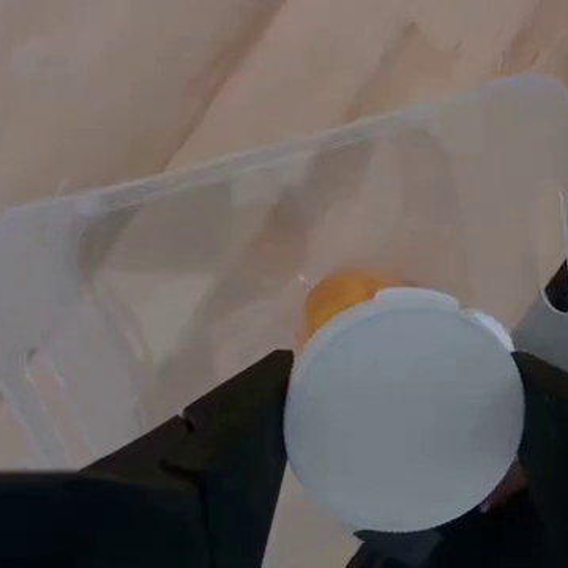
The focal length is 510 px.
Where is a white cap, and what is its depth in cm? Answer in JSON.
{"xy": [403, 414], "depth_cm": 9.8}
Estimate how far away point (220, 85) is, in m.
0.222
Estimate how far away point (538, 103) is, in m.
0.272
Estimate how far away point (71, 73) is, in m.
0.203
